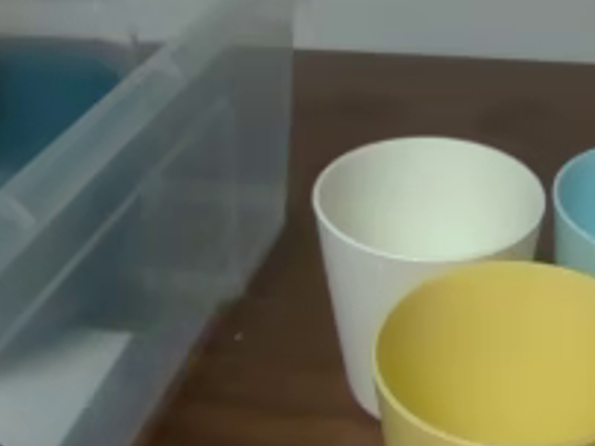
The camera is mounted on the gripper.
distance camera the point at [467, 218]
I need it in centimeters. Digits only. 34.7
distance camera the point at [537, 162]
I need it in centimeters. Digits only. 48.8
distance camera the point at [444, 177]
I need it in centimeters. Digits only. 34.4
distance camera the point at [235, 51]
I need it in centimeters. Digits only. 32.5
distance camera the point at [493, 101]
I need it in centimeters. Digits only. 55.1
